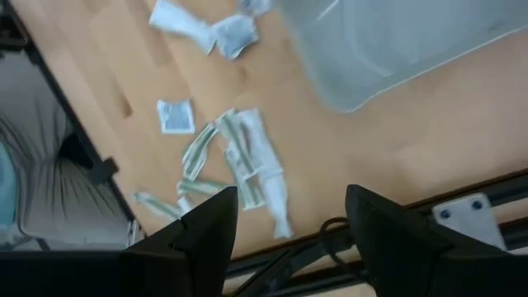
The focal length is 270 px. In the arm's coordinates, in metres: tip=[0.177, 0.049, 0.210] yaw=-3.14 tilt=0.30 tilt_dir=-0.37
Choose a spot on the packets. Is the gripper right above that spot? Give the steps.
Packets: at (240, 157)
Where the gripper would land: (325, 122)
Gap right in the image: about -0.101 m
Gap up in the image: about -0.047 m
Image right, in the arm's axes = (cos(yaw), sin(yaw)) = (cos(-3.14), sin(-3.14)) = (-1.000, -0.002)
Image up, in the arm's axes = (-sin(yaw), cos(yaw)) = (0.002, -1.000)
Move = gap right * image right + gap up * image up = -0.101 * (-1.000, -0.002) + (-0.047) * (0.002, -1.000) = (0.101, 0.047) m
Target = tip + move = (0.177, 0.049) + (0.101, 0.047) = (0.278, 0.096) m
Length of the move = sqrt(0.101^2 + 0.047^2) = 0.111 m
Lined up (within 0.02 m)? 0.111 >= 0.02, so no
